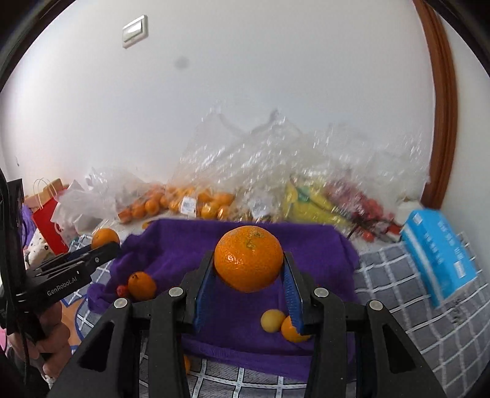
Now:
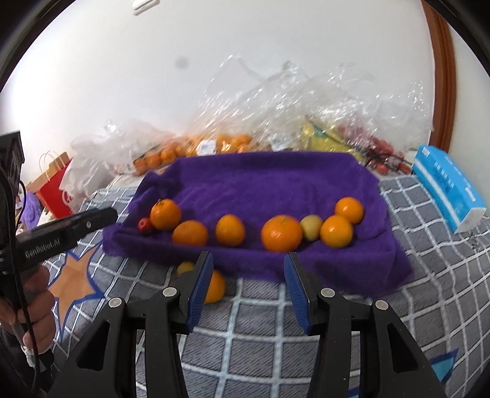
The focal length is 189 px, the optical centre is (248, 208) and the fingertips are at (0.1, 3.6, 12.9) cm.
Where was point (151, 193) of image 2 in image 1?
[130, 258]
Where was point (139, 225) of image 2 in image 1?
[117, 291]
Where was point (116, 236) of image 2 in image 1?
[98, 301]
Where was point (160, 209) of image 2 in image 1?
[136, 282]
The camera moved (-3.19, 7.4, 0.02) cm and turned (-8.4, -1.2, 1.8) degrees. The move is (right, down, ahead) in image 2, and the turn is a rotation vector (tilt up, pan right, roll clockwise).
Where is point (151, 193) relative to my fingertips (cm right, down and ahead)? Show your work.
In image 1: (130, 258)
Lens distortion: too large to triangulate
Depth ≈ 27.9 cm
Right of the camera ≈ -15.8 cm
Down from the camera ≈ -2.5 cm
Offset = (right, down, depth) − fingertips = (-15.8, -2.5, 27.9) − (0.1, 3.6, 12.9) = (-15.9, -6.1, 15.0) cm
If I closed now, would that point be between the fingertips? no
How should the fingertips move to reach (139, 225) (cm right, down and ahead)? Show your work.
In image 1: (117, 291)
Lens distortion: too large to triangulate
Depth ≈ 23.2 cm
Right of the camera ≈ -15.2 cm
Down from the camera ≈ 2.3 cm
Offset = (right, down, depth) − fingertips = (-15.2, 2.3, 23.2) − (0.1, 3.6, 12.9) = (-15.3, -1.3, 10.3) cm
If I closed now, would that point be between the fingertips? no
